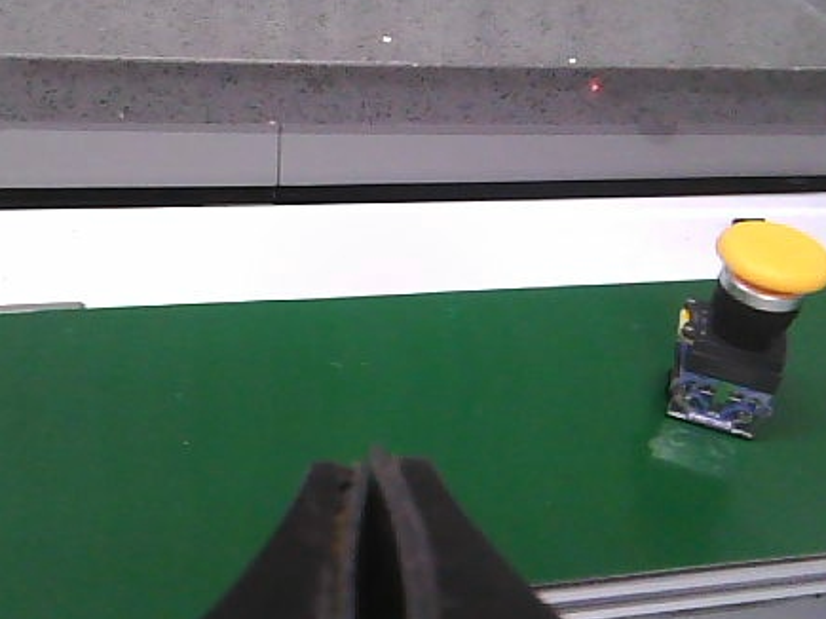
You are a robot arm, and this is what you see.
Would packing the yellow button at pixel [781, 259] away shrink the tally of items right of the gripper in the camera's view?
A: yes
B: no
A
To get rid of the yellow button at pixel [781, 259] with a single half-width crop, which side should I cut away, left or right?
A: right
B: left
A
